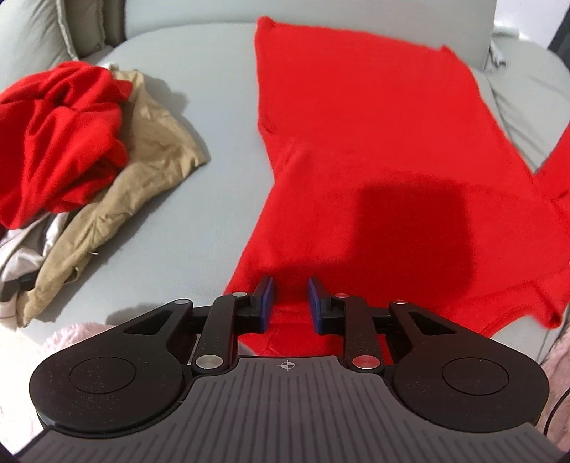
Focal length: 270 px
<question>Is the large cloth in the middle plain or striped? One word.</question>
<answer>Plain</answer>
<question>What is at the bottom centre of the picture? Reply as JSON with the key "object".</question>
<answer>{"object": "black two-fingered gripper"}</answer>
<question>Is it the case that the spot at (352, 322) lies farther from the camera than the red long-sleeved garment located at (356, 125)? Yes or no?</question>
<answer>No</answer>
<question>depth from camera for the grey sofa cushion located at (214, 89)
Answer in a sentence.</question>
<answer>I'd estimate 30.3 cm.</answer>
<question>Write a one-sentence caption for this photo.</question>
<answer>A black gripper reaches over a partly folded red garment on a pale grey padded seat, with more fabric items to the left.</answer>
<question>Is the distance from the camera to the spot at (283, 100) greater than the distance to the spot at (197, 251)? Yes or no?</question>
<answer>Yes</answer>
